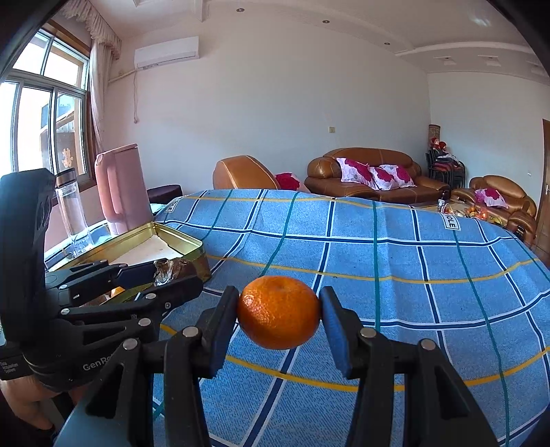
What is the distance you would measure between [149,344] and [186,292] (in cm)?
6.9

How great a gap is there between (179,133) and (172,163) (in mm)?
379

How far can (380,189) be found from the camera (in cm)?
220.1

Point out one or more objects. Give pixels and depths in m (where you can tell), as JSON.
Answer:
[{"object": "blue checked cloth", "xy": [377, 257], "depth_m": 0.292}, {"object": "white air conditioner", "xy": [167, 52]}, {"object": "curtained window", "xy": [45, 103]}, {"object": "pink jug", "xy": [119, 189], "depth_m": 0.386}]

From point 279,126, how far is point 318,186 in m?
0.919

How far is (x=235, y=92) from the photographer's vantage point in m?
2.056

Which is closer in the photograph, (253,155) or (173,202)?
(173,202)

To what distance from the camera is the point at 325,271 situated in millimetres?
284

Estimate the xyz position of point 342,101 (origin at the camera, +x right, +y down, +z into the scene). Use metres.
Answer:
(0.929, -1.915, 2.455)

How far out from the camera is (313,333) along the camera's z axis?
4.06 inches

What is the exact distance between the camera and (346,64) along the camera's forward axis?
2.196 m

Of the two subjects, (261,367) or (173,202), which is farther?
(173,202)

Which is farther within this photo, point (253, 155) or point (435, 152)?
point (435, 152)

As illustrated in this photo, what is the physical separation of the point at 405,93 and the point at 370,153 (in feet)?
5.572

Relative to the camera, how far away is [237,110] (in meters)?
2.170

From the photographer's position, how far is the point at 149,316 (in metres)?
0.100

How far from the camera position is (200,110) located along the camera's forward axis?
2.035 meters

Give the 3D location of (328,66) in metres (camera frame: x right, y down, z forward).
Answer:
(0.710, -2.377, 2.167)
